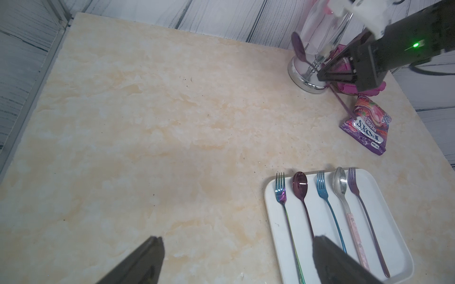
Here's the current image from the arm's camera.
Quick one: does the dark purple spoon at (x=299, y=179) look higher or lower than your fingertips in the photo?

higher

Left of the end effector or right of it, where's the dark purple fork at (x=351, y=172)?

right

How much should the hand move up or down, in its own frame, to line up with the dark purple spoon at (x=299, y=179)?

down 11.6 centimetres

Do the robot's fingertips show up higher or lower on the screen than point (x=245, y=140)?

lower

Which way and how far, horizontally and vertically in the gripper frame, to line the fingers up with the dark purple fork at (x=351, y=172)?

right 28.5 centimetres / down 13.2 centimetres

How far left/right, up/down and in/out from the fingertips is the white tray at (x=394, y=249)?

right 34.3 centimetres / down 24.1 centimetres / forward 14.3 centimetres

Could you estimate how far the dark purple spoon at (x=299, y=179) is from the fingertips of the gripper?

27.0 centimetres

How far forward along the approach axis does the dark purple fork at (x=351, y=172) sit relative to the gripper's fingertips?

24.6 centimetres

